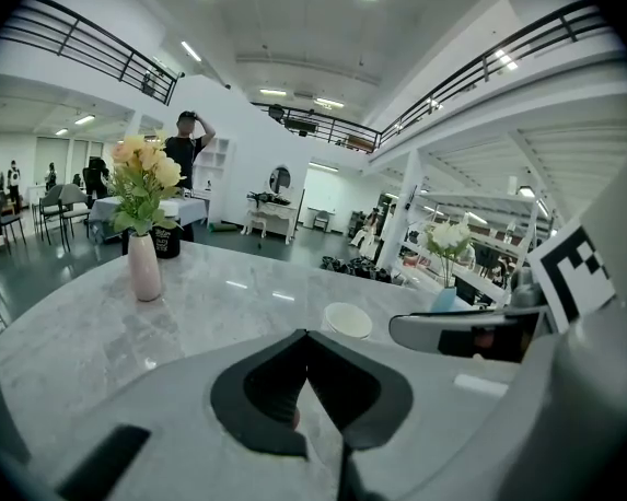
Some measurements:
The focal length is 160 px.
What distance is there between pixel (277, 318) and the cup at pixel (348, 319)? If it isn't there, say "None".

about 0.5 feet

So how far is pixel (349, 185) from pixel (306, 213)?

about 5.6 feet

What is the depth value of pixel (213, 328)?

about 0.8 feet

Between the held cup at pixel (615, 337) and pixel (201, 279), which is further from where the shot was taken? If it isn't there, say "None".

None

